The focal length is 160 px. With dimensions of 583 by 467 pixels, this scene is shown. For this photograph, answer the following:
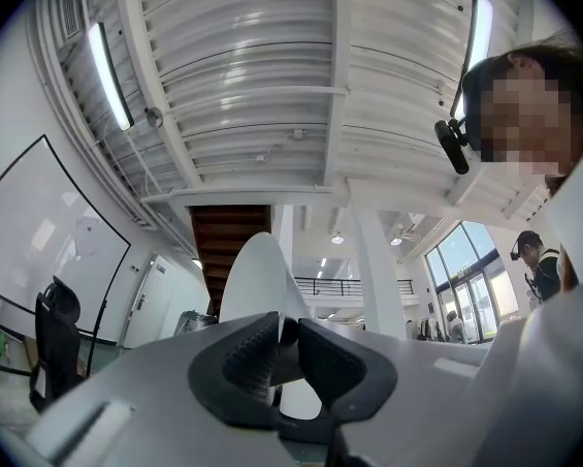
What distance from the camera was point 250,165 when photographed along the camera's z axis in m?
1.766

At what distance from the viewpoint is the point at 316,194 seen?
1737 mm

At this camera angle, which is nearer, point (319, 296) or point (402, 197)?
point (402, 197)

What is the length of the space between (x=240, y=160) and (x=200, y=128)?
579 mm

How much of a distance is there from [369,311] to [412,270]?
8832 millimetres

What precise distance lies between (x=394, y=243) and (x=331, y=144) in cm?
770.3

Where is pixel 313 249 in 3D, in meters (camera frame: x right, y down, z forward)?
(1.045, 0.769, 7.424)

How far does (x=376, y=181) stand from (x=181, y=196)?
8.513 ft

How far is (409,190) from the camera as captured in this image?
5.781ft

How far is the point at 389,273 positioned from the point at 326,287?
22.073 ft

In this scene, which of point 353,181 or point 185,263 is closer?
point 353,181

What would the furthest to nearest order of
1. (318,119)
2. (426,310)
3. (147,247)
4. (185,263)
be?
(426,310)
(185,263)
(147,247)
(318,119)

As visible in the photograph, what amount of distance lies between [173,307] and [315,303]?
552.4 cm

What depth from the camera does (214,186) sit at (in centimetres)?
182.0

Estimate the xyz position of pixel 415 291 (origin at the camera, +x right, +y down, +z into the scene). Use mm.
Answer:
(6563, 3022, 6674)

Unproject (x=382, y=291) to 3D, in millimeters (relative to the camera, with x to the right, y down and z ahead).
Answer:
(655, 415, 988)

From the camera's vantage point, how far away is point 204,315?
1909 mm

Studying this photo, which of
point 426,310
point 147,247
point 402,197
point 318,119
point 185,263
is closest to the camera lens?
point 318,119

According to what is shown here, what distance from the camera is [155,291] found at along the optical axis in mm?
2580

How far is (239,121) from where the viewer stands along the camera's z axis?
133.9 cm

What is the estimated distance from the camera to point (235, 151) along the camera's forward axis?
1.608m

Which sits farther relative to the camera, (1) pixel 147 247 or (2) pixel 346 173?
(1) pixel 147 247

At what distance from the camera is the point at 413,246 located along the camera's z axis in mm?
6973
